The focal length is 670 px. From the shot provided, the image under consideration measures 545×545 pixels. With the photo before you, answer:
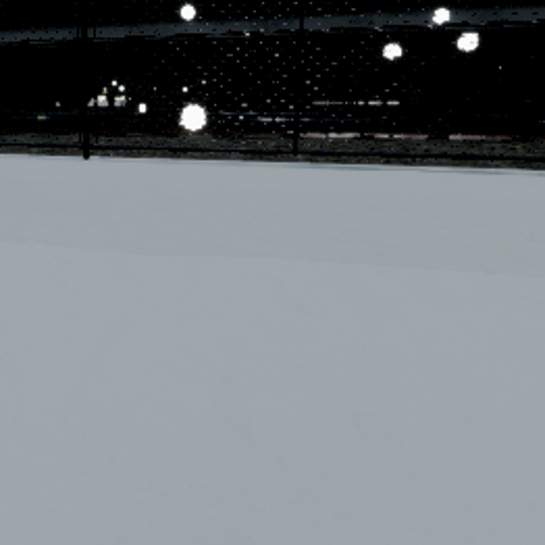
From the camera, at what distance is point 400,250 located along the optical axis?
363 centimetres

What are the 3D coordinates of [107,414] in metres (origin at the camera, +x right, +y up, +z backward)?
(-0.27, -0.23, -1.05)

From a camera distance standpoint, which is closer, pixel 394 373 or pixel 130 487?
pixel 130 487

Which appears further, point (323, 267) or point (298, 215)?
point (298, 215)

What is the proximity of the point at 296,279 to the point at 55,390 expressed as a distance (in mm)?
858

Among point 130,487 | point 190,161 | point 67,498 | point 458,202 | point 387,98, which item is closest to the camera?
point 67,498

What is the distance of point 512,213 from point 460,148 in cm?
282

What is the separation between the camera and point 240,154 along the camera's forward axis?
648cm

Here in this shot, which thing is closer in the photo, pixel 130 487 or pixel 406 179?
pixel 130 487

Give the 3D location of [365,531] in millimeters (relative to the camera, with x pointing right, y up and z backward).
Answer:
(98, -300, -836)

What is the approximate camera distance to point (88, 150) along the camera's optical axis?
6.38 metres

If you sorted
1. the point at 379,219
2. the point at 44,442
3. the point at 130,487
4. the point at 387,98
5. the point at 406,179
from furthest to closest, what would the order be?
1. the point at 387,98
2. the point at 406,179
3. the point at 379,219
4. the point at 44,442
5. the point at 130,487

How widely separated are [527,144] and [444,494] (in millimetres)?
6335

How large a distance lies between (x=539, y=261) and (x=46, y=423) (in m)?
3.00

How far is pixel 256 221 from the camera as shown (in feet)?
12.7

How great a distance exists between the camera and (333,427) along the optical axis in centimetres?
108

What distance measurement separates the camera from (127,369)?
121cm

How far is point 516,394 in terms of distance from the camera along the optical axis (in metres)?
1.24

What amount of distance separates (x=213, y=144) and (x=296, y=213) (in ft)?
10.4

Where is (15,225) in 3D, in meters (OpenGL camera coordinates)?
(-1.62, 0.29, -3.95)

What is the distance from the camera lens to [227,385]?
118 cm

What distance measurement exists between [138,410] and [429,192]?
3712mm

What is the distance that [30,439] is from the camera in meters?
0.95
